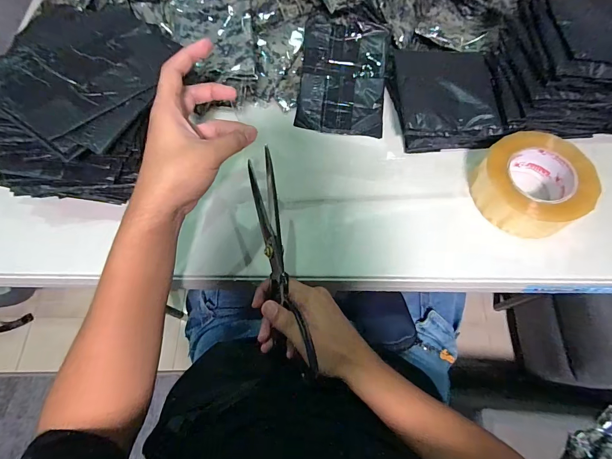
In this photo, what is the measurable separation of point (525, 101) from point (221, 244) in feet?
1.420

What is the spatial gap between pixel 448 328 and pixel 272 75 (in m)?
0.490

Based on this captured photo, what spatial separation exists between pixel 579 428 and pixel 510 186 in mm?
662

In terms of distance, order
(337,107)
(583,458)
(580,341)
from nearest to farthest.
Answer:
(337,107) < (583,458) < (580,341)

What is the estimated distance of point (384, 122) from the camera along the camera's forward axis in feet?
1.686

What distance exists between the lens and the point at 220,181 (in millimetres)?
478

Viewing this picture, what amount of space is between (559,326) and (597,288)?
53.3 centimetres

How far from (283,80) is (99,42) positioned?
247 millimetres

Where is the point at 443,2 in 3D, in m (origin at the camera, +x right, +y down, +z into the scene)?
(0.224, -0.369, 0.550)

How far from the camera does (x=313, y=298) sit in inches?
14.52

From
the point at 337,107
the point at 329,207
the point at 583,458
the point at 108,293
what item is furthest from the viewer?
the point at 583,458

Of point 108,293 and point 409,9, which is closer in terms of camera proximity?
point 108,293

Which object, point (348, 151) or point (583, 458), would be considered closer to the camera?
point (348, 151)

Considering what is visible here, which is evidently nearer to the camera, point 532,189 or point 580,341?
point 532,189

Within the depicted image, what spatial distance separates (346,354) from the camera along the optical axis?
342mm

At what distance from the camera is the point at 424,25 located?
1.734 feet

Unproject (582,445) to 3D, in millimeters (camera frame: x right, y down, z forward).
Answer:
(571, 446, 699)

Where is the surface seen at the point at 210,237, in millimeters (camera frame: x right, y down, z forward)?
(-126, 10, 442)

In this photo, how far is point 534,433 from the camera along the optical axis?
72.8cm

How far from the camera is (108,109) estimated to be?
391mm

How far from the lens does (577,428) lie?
28.44 inches

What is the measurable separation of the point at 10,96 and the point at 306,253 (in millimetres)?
378

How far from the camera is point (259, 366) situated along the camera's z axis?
0.423 metres
